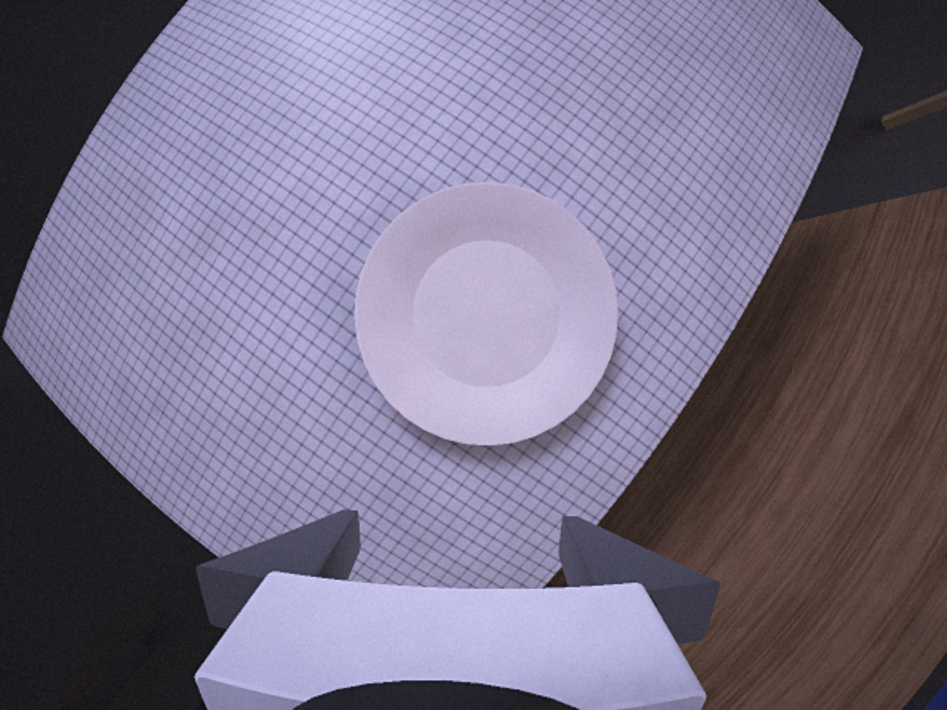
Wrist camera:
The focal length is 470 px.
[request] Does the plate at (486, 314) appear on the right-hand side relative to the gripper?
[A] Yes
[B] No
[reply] A
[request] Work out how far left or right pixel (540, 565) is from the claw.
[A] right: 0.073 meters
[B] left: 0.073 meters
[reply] A
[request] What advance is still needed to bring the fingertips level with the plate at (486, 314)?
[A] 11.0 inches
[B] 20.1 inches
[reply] A
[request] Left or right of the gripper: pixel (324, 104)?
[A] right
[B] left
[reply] B
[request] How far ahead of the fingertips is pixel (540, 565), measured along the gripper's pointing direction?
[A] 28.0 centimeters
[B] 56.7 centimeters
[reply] A
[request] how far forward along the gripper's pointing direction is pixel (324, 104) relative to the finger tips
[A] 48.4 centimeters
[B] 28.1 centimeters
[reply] B
